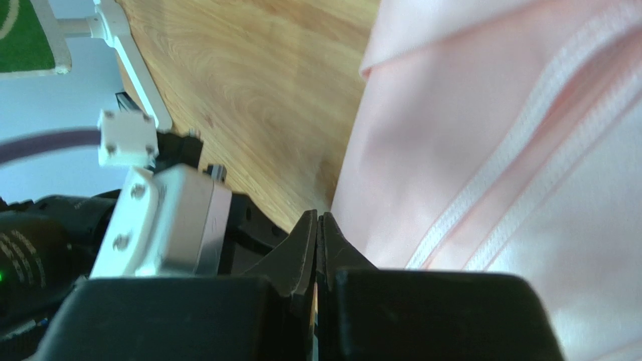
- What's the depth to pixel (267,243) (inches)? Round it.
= 8
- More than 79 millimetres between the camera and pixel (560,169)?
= Yes.
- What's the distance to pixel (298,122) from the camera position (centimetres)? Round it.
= 24
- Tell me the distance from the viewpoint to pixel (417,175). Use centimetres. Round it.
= 18
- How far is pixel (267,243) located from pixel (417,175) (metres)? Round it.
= 0.10
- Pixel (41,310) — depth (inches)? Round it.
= 6
